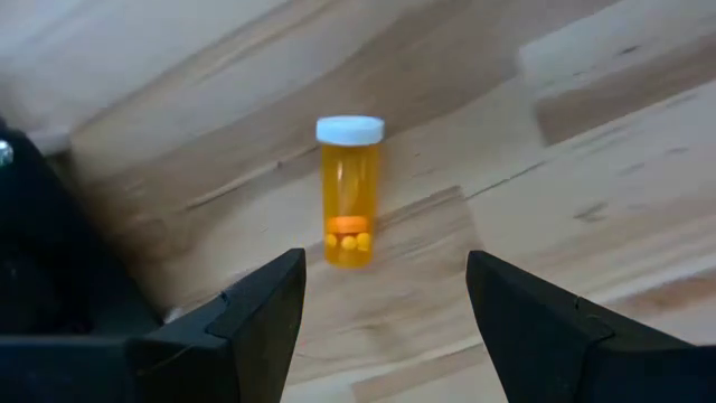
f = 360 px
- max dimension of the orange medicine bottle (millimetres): 66
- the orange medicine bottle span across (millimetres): 23
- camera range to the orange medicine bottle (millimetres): 140
